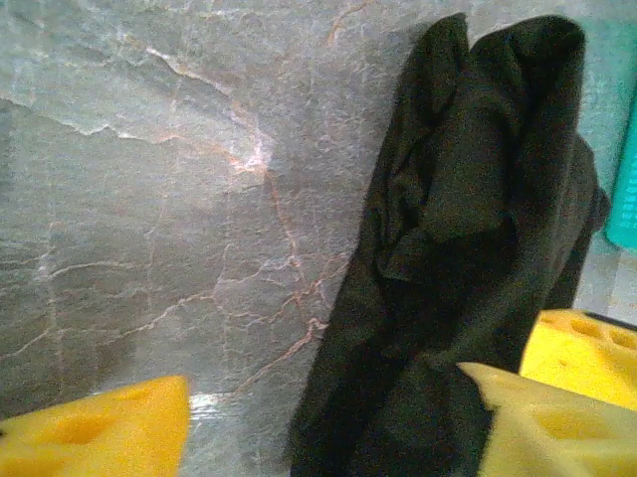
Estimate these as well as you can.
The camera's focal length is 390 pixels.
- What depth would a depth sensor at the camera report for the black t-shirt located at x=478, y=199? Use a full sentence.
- The range from the camera to the black t-shirt located at x=478, y=199 is 128 millimetres.
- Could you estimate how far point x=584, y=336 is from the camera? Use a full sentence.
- Along the camera's viewing axis, point x=584, y=336 is 138 millimetres out.
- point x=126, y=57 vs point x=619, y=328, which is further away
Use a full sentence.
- For point x=126, y=57 versus point x=619, y=328, the deeper object is point x=619, y=328.
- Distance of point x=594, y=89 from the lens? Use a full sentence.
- From the lens, point x=594, y=89 is about 362 millimetres away.
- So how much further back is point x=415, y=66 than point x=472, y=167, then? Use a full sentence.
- The difference in camera distance, point x=415, y=66 minus point x=472, y=167, is 33 millimetres.
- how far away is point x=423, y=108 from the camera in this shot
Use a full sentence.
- From the look of it, point x=423, y=108 is 159 millimetres from the camera.
